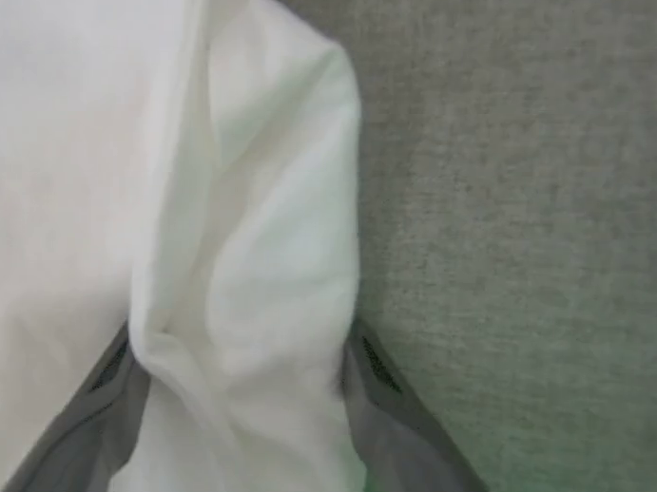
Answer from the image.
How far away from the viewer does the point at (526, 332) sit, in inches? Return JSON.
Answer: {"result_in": 3.6}
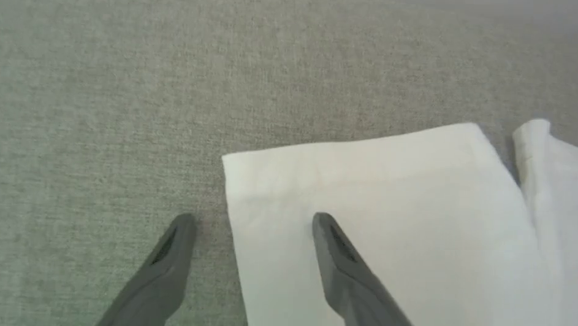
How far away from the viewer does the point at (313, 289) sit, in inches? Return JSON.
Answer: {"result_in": 4.7}
